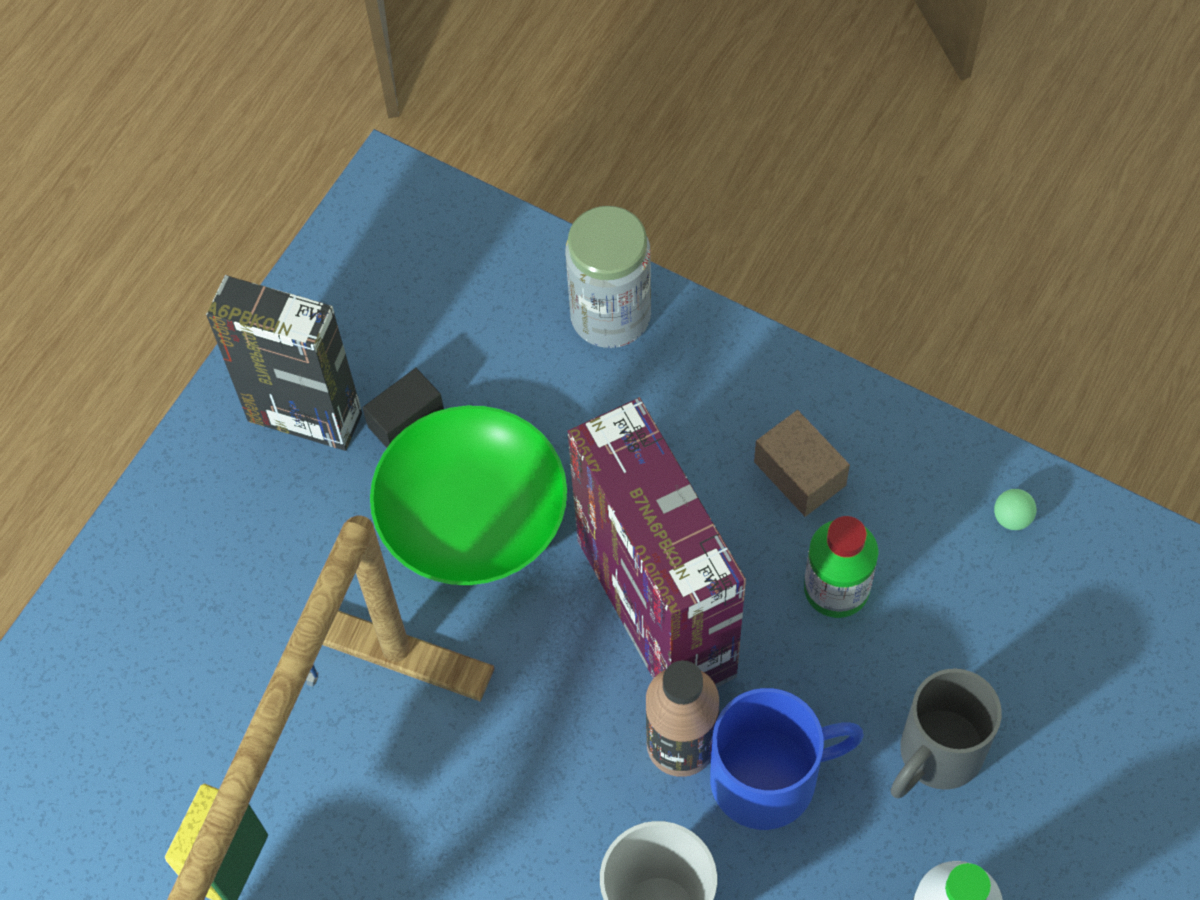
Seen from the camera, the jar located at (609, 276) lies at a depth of one hundred seventy-eight centimetres.
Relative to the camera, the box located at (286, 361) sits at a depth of one hundred seventy-three centimetres.
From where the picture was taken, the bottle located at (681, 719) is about one hundred sixty-two centimetres away.
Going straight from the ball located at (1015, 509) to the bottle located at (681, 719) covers thirty-six centimetres.
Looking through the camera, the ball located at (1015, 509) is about one hundred seventy-eight centimetres away.
